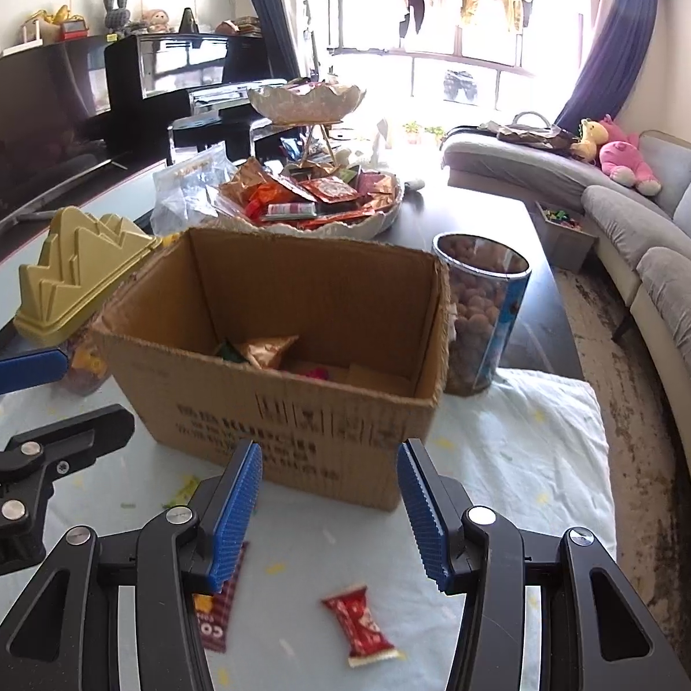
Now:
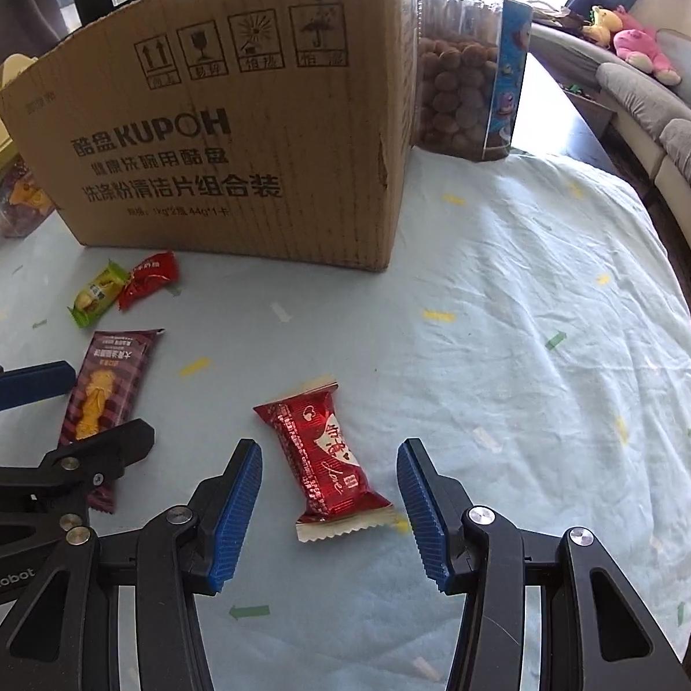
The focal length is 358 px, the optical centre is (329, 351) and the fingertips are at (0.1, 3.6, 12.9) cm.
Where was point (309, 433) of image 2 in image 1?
[354, 617]
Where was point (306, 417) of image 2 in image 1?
[353, 608]
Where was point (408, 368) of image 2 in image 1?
[406, 574]
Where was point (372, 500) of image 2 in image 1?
[387, 646]
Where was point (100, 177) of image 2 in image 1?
[197, 428]
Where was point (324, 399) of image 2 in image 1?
[361, 597]
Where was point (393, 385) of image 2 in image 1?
[397, 584]
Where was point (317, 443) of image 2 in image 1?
[359, 621]
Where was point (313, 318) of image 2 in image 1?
[350, 541]
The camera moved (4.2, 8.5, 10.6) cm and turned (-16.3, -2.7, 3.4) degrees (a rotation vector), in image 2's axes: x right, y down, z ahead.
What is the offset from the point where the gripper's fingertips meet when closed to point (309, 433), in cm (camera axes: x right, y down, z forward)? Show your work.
In image 1: (354, 617)
Lens distortion: too large to triangulate
Estimated depth ≈ 12.0 cm
Right of the camera = (x - centre x) * depth / focal length = (309 - 329) * 12.0 / 358 = -0.7 cm
Down from the camera = (y - centre y) * depth / focal length = (433 - 351) * 12.0 / 358 = 2.7 cm
From the fingertips = (right, down, depth) - fingertips = (-0.7, 2.7, 12.0) - (0.1, 3.6, 12.9) = (-0.8, -0.9, -0.9) cm
Would the fingertips close on that exact spot? maybe
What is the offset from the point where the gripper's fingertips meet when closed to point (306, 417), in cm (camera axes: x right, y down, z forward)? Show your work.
In image 1: (353, 608)
Lens distortion: too large to triangulate
Estimated depth ≈ 12.3 cm
Right of the camera = (x - centre x) * depth / focal length = (306 - 329) * 12.3 / 358 = -0.8 cm
Down from the camera = (y - centre y) * depth / focal length = (417 - 351) * 12.3 / 358 = 2.3 cm
From the fingertips = (right, down, depth) - fingertips = (-0.8, 2.3, 12.3) - (0.1, 3.6, 12.9) = (-0.9, -1.3, -0.6) cm
Would the fingertips close on that exact spot? maybe
